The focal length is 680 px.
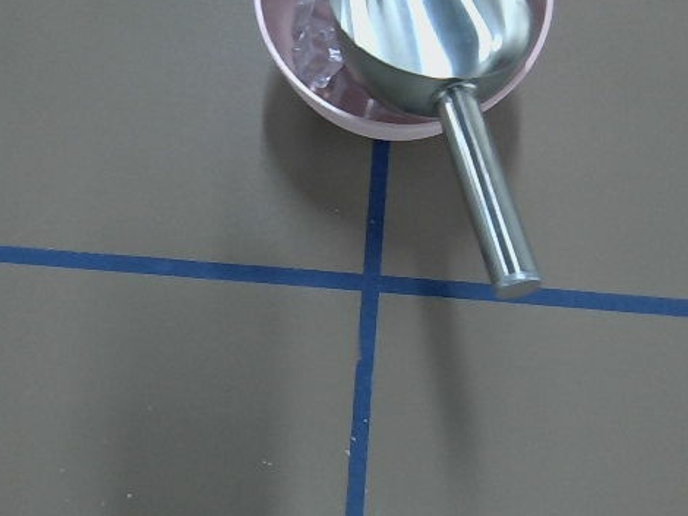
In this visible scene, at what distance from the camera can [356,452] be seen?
37.1 centimetres

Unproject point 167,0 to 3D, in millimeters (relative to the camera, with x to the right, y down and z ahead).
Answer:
(-108, -158, 418)

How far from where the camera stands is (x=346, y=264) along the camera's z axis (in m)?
0.391

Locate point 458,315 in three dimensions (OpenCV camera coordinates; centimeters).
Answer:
(6.5, 3.3, 38.6)

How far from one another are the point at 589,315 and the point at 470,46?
6.82 inches

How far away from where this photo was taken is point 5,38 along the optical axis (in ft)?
1.349

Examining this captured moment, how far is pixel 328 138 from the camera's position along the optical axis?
404mm

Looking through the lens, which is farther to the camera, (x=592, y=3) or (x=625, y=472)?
(x=592, y=3)

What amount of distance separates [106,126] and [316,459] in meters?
0.231

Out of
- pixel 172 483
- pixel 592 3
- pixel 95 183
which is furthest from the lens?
pixel 592 3

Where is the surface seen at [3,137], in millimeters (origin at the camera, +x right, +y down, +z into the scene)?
(-204, -72, 400)

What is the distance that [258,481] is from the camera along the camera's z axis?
0.367 metres

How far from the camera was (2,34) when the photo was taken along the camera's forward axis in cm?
41.2

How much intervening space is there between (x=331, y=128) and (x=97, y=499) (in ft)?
0.818

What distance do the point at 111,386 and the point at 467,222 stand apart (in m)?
0.224

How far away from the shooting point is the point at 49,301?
38.3 cm

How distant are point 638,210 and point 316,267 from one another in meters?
0.189

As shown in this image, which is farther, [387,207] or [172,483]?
[387,207]

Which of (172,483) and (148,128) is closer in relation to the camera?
(172,483)

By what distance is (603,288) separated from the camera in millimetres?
391

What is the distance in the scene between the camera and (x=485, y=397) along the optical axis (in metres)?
0.378

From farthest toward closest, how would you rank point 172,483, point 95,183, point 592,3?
point 592,3
point 95,183
point 172,483

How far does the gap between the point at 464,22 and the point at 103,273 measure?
0.237m
